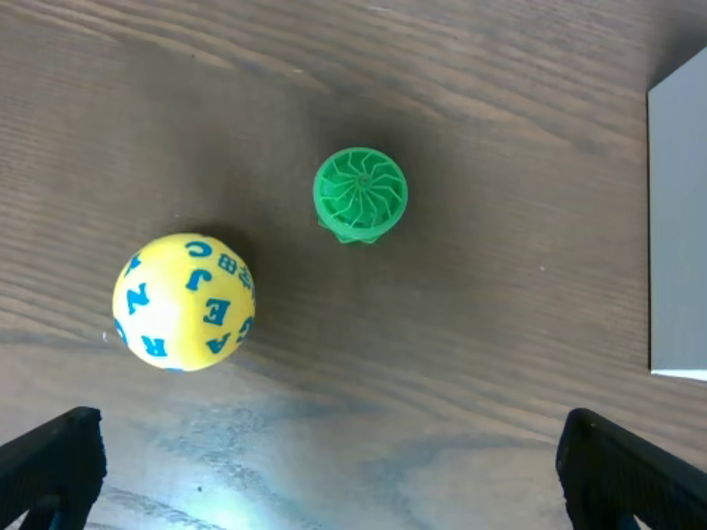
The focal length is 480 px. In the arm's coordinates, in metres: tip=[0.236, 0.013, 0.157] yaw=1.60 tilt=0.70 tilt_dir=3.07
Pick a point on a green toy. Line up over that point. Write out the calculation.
Green toy: at (361, 198)
Where the gripper would land: (295, 402)
Gap right in the image ≈ 0.032 m
Gap up in the image ≈ 0.107 m
Image right, in the arm's axes = (cos(yaw), sin(yaw)) = (cos(1.60), sin(1.60)) = (-0.029, 1.000)
Image up, in the arm's axes = (-sin(yaw), cos(yaw)) = (-1.000, -0.029)
Move = gap right × image right + gap up × image up = 0.032 × (-0.029, 1.000) + 0.107 × (-1.000, -0.029) = (-0.108, 0.029) m
Target = tip + move = (0.236, 0.013) + (-0.108, 0.029) = (0.128, 0.042) m
Distance to move = √((-0.108)² + 0.029²) = 0.112 m
Lined up before the move (within 0.02 m)? 0.112 ≥ 0.02, so no
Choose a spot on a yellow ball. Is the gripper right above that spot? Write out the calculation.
Yellow ball: at (184, 287)
Where the gripper would land: (295, 402)
Gap right in the image ≈ -0.051 m
Gap up in the image ≈ 0.049 m
Image right, in the arm's axes = (cos(yaw), sin(yaw)) = (cos(1.60), sin(1.60)) = (-0.029, 1.000)
Image up, in the arm's axes = (-sin(yaw), cos(yaw)) = (-1.000, -0.029)
Move = gap right × image right + gap up × image up = -0.051 × (-0.029, 1.000) + 0.049 × (-1.000, -0.029) = (-0.048, -0.052) m
Target = tip + move = (0.236, 0.013) + (-0.048, -0.052) = (0.188, -0.039) m
Distance to move = √((-0.048)² + (-0.052)²) = 0.071 m
Lined up (within 0.02 m)? 0.071 ≥ 0.02, so no
